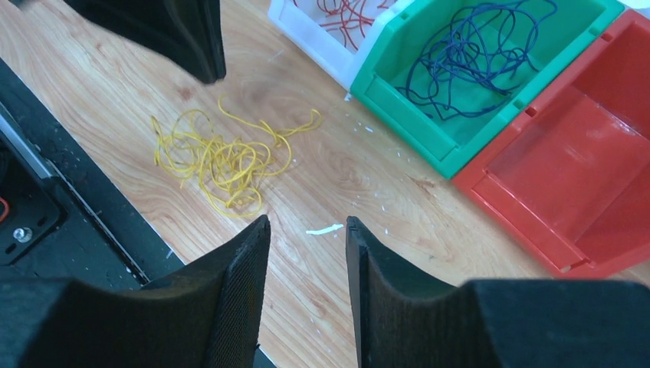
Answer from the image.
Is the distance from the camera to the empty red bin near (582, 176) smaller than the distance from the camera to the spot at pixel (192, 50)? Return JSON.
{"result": false}
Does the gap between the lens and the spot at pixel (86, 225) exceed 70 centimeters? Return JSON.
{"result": false}
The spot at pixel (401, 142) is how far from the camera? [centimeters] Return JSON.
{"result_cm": 31.7}
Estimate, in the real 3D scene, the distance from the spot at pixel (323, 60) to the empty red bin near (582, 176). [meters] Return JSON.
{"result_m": 0.258}
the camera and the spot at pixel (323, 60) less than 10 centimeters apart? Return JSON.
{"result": false}
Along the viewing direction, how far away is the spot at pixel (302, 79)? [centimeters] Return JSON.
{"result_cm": 34.5}
